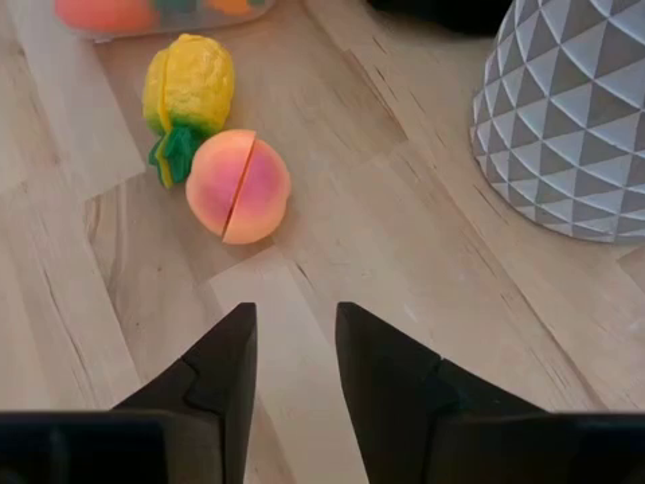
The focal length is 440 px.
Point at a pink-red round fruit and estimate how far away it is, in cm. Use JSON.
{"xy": [239, 186], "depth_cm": 19.7}
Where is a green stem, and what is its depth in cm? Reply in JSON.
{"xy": [180, 152], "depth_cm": 23.2}
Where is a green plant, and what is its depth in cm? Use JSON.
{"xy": [594, 113], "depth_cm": 14.9}
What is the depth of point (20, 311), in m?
0.238
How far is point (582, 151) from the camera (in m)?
0.162
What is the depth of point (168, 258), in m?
0.237
